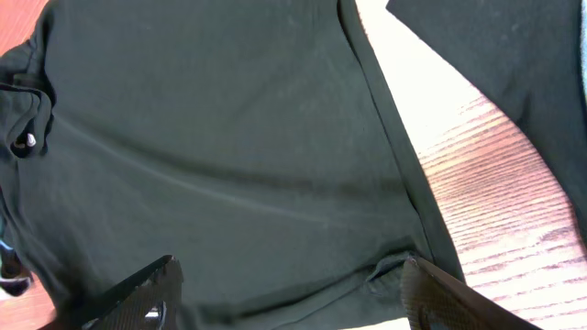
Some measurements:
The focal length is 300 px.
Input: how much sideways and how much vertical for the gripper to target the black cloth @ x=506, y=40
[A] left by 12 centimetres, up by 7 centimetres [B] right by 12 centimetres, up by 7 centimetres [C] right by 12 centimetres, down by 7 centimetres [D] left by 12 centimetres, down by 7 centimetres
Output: B
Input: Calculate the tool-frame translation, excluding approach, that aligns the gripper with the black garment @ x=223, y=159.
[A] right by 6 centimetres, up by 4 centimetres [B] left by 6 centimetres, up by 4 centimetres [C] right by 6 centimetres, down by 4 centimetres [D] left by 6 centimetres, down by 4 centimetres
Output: D
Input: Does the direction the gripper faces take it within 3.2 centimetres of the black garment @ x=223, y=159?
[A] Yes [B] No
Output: B
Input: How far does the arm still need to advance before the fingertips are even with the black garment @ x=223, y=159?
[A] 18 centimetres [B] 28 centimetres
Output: A
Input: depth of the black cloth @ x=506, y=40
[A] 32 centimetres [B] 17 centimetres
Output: B
